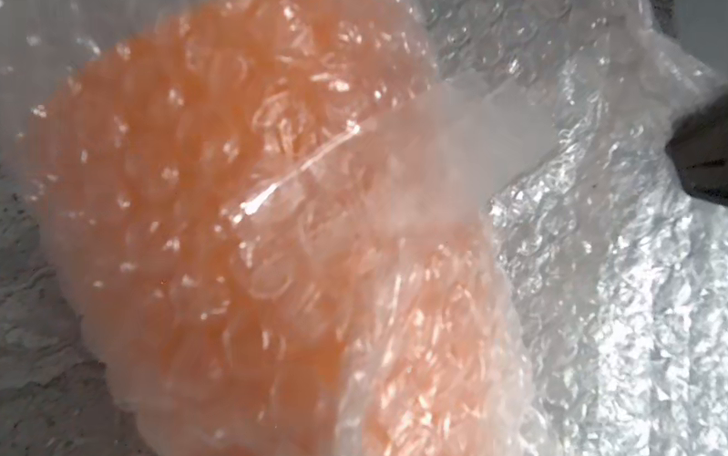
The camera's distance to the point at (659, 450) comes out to 15.2 centimeters.
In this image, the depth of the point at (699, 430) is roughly 15.2 centimeters.
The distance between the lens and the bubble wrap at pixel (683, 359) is 15.3 centimeters.
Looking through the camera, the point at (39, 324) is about 15.9 centimeters away.
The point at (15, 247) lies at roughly 16.0 centimeters from the camera.
